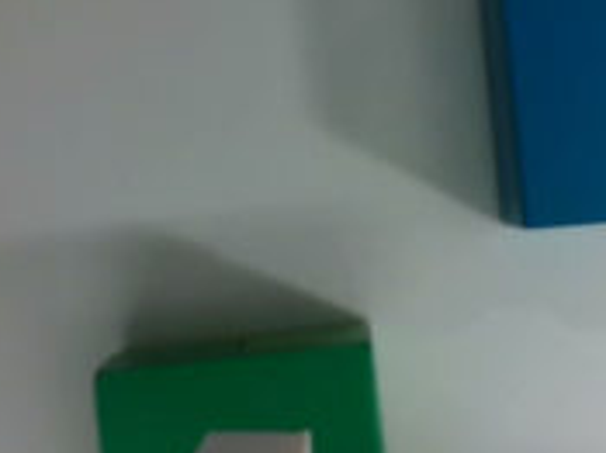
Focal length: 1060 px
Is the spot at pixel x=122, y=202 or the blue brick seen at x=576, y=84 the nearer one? The blue brick seen at x=576, y=84.
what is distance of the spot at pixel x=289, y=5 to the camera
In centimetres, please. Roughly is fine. 25cm.
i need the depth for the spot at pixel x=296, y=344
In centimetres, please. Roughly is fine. 24cm.
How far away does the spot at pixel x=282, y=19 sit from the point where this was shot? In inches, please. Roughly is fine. 10in.
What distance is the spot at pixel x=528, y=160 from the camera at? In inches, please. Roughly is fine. 9in.
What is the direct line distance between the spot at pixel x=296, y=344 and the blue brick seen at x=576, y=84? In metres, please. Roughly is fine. 0.08m.
